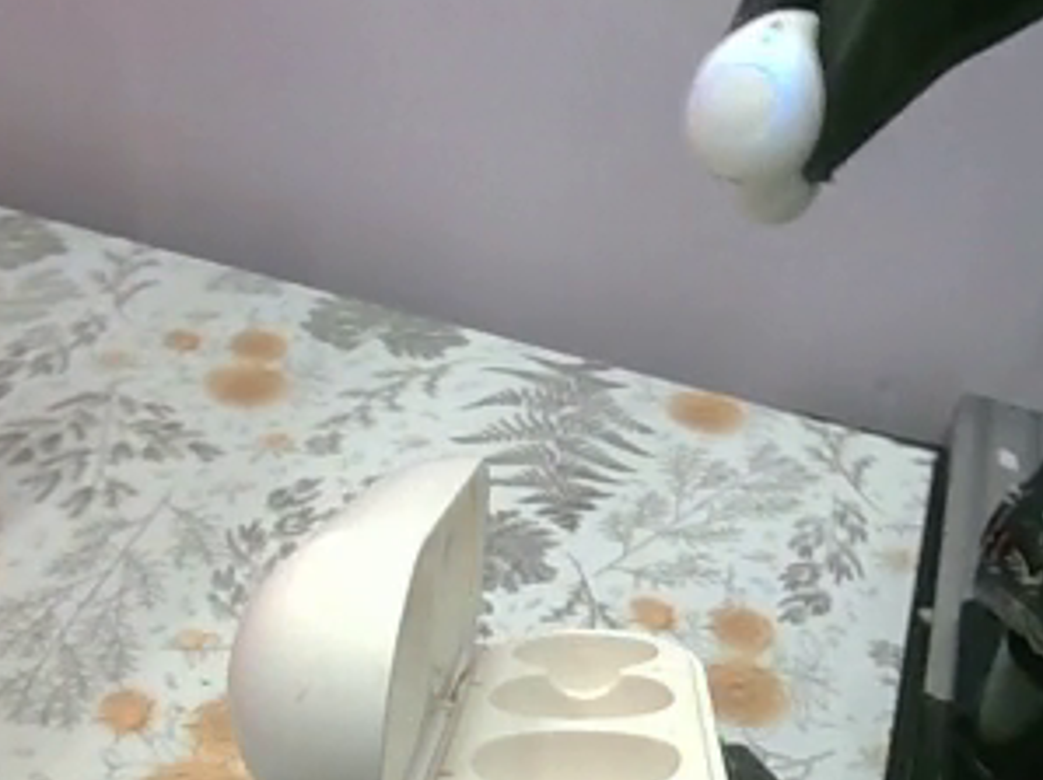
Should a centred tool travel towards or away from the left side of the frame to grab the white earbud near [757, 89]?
away from
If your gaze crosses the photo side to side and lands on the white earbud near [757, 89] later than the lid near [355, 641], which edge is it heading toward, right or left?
right
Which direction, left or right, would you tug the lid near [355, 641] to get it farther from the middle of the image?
left
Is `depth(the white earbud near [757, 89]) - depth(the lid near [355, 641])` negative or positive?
positive
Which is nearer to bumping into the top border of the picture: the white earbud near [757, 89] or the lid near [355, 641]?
the white earbud
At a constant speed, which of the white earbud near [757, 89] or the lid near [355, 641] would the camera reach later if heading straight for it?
the white earbud
